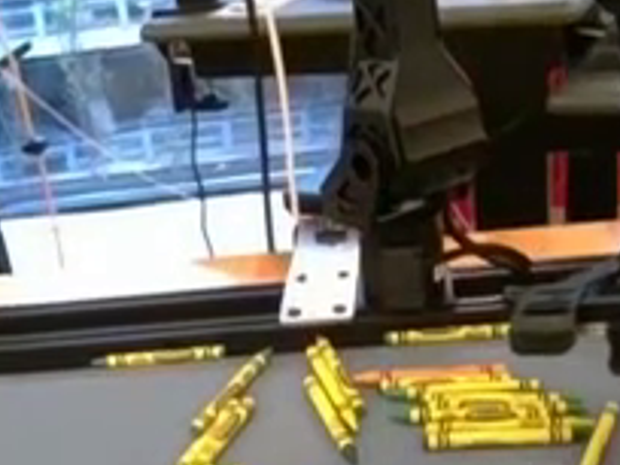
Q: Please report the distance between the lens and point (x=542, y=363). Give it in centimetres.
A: Approx. 60.2 centimeters
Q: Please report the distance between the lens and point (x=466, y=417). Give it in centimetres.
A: Approx. 54.5 centimeters
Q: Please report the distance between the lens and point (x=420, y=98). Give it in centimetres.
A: Approx. 59.7 centimeters
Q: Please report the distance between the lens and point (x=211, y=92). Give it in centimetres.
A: Approx. 116.3 centimeters
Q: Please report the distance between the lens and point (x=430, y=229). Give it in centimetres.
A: Approx. 64.6 centimeters
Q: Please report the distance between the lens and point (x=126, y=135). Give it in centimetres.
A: Approx. 347.1 centimeters
